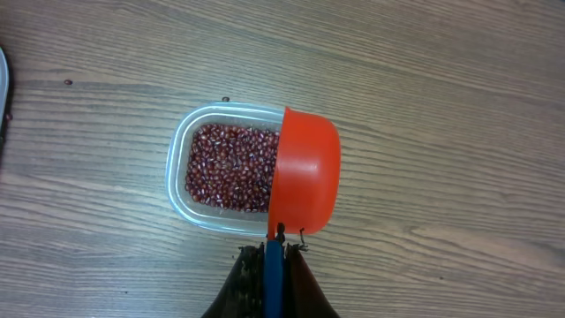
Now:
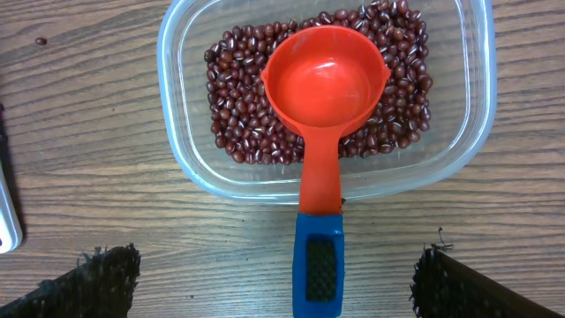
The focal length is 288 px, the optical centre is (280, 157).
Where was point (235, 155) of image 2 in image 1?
[194, 196]
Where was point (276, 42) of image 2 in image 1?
[236, 137]
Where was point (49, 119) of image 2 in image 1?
[51, 136]
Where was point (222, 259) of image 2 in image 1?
[159, 266]
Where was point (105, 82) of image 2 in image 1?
[109, 123]
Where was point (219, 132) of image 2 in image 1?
[189, 181]
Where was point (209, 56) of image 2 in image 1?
[195, 136]
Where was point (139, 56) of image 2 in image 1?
[141, 114]
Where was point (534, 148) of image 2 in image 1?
[360, 228]
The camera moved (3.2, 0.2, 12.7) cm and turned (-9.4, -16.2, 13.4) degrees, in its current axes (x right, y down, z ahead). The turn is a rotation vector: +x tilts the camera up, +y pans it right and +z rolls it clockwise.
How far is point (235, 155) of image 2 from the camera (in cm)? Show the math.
Match in image 1: (194, 196)
Lens distortion: small
Corrected for the turn = (194, 196) rotated by (9.4, 16.2, -13.4) degrees = (283, 157)
Shift in x = 283 - 235 = 48 px
Pixels from centre = 283 - 280 = 3 px
Depth = (focal length * move right - pixels from centre * move ahead) / shift = (288 * 3.2 - 3 * 12.7) / 48 = (921.6 - 38.1) / 48 = 883.5 / 48 = 18.4 cm
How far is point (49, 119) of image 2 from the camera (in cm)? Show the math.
Match in image 1: (51, 136)
Lens distortion: small
Corrected for the turn = (51, 136) rotated by (9.4, 16.2, -13.4) degrees = (156, 133)
Shift in x = 156 - 49 = 107 px
Pixels from centre = 156 - 280 = -124 px
Depth = (focal length * move right - pixels from centre * move ahead) / shift = (288 * 3.2 - (-124) * 12.7) / 107 = (921.6 - (-1574.8)) / 107 = 2496.4 / 107 = 23.3 cm
